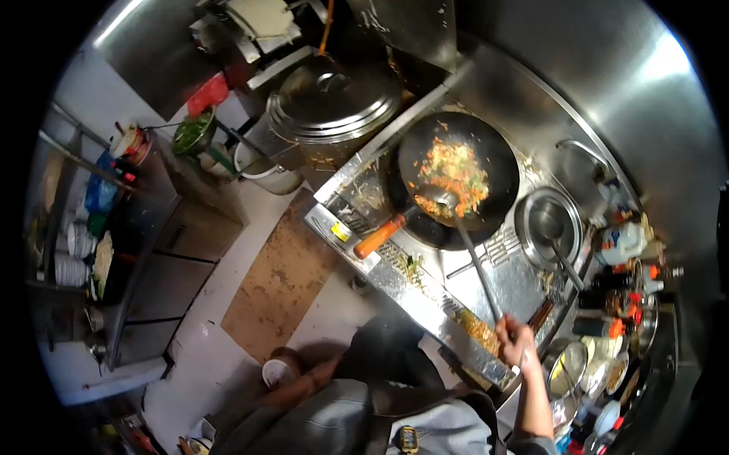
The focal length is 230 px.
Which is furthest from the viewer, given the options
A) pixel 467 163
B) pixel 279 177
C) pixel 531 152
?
pixel 279 177

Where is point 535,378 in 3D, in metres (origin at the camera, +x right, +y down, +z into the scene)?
(0.280, 0.249, 0.295)

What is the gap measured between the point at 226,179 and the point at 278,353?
4.549 ft

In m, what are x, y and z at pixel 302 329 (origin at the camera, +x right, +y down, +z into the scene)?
(-0.518, 0.603, 1.433)

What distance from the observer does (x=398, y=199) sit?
62.7 cm

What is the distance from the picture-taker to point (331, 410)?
21.9 cm

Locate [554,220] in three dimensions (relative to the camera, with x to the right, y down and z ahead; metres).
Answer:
(0.658, -0.072, 0.699)

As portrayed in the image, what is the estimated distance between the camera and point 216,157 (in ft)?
4.364

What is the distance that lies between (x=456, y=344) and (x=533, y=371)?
0.321 m

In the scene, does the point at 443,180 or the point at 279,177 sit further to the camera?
the point at 279,177

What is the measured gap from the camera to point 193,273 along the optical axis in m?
1.222

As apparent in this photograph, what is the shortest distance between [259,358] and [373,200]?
5.000 feet

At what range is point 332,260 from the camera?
1528 millimetres

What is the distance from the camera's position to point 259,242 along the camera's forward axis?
155.9 centimetres

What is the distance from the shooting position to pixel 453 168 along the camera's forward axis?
699 mm

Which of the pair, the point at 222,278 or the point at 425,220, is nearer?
the point at 425,220

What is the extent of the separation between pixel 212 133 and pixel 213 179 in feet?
1.436

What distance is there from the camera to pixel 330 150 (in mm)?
785

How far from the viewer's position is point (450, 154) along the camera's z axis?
68.2cm

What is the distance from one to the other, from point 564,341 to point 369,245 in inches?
27.89

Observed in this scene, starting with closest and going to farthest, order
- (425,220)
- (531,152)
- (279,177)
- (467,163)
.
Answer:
(425,220), (467,163), (531,152), (279,177)

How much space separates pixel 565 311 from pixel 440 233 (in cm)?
57.2
